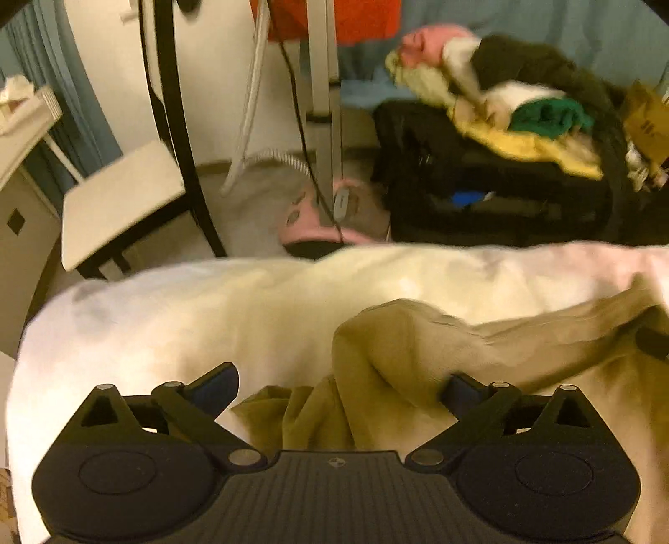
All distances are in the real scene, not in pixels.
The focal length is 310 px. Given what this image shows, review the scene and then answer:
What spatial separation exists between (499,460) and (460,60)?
80.7 cm

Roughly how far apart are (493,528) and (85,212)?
85.6cm

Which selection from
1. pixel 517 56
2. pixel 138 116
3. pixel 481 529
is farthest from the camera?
pixel 138 116

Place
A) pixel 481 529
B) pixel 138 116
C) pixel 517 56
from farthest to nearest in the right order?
pixel 138 116, pixel 517 56, pixel 481 529

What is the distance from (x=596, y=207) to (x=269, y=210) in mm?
1002

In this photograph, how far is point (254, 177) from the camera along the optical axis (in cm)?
115.4

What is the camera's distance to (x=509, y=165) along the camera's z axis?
20.21 inches

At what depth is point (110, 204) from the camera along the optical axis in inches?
22.21

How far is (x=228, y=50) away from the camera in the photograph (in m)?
0.756

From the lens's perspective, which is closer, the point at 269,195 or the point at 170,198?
the point at 170,198

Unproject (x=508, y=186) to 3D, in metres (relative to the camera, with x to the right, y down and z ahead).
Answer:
(0.337, -0.208, 0.527)

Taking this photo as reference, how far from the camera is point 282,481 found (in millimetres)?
53

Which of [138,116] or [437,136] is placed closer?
[437,136]

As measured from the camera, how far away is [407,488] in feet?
0.165

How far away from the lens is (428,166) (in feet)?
1.834

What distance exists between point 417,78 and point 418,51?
83 millimetres

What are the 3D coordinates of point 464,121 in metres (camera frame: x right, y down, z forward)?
(0.292, -0.395, 0.605)

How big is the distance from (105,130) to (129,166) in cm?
58.1

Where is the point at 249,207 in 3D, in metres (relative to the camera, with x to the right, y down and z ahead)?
(-0.318, -0.302, 1.059)

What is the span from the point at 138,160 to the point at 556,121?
1.046 metres

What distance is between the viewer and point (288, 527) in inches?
1.64

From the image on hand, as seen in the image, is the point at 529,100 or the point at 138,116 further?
the point at 138,116

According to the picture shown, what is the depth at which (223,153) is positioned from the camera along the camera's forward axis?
110.6 centimetres
